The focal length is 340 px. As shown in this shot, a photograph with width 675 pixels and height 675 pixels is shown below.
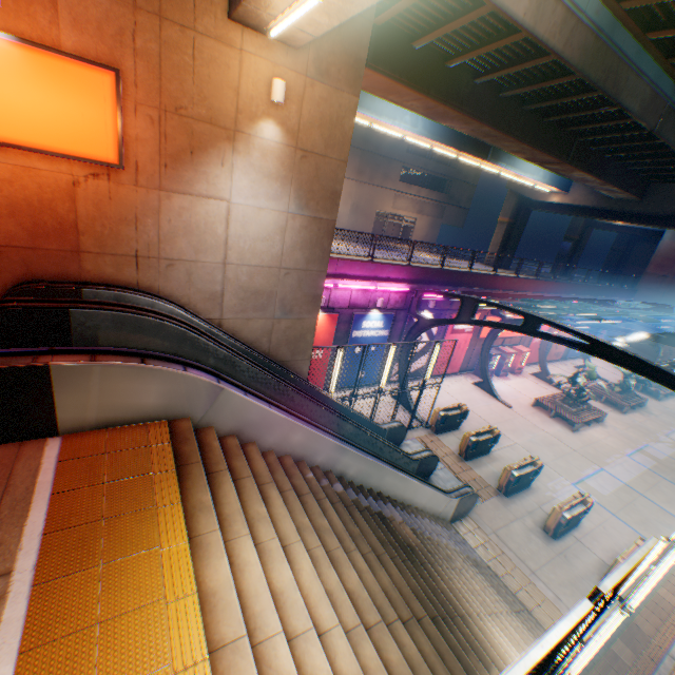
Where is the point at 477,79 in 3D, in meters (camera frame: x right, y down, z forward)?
(5.70, -10.52, 13.77)

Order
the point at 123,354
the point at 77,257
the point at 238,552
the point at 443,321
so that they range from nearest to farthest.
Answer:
1. the point at 238,552
2. the point at 123,354
3. the point at 77,257
4. the point at 443,321

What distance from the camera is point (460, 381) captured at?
75.2ft

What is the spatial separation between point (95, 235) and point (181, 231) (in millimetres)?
1692

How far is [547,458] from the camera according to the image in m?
16.7

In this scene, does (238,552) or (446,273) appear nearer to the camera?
(238,552)

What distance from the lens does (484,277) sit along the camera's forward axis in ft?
68.6

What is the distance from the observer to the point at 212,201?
794 centimetres

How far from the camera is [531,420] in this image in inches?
781

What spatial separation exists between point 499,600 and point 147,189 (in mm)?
12510

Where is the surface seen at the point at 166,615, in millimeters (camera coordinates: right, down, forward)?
(-1403, 2276, 2764)

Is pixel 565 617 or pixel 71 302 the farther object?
pixel 71 302

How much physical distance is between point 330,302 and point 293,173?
25.7 feet

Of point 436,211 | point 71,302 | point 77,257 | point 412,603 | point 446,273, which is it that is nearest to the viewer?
point 412,603

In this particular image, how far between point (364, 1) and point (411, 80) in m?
9.11

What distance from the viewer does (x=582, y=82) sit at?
1346 cm

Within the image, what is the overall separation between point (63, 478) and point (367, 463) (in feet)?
18.8

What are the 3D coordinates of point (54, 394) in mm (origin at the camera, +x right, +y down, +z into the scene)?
(-3376, 685, 4023)

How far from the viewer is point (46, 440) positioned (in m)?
4.14

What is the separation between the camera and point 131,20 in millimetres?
6078

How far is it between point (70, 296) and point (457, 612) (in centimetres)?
961

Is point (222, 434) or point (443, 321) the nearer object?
point (222, 434)

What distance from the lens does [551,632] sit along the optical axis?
221 cm
